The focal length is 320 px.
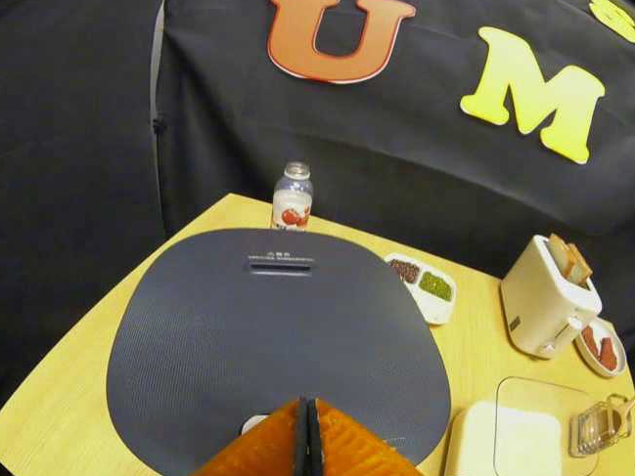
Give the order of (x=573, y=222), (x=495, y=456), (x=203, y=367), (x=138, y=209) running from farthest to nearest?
(x=138, y=209), (x=573, y=222), (x=495, y=456), (x=203, y=367)

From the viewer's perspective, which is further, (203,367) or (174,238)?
(174,238)

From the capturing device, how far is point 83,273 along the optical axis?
2.230 ft

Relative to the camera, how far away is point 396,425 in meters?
0.136

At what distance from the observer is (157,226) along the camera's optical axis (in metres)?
0.852

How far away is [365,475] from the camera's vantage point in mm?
69

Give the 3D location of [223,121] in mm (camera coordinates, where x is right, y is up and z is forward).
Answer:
(-228, 332, 699)

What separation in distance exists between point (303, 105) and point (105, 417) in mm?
739

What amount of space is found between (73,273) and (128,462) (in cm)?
66.3

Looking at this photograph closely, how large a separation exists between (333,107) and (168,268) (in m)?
0.582

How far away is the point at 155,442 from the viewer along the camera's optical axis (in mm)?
106

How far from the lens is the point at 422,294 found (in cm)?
51.3

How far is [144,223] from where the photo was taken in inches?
31.76

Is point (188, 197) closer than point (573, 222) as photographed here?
No

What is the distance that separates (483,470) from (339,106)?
0.774m

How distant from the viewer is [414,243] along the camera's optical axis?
0.746 m

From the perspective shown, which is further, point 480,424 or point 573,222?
point 573,222

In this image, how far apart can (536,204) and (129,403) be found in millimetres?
813

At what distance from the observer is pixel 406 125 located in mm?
629

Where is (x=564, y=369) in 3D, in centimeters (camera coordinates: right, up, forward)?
(48.8, -27.0, 41.4)

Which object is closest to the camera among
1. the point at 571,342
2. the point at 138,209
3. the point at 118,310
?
the point at 118,310

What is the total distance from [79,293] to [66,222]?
0.816 ft

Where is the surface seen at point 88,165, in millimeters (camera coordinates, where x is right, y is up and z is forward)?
(-545, 221, 586)
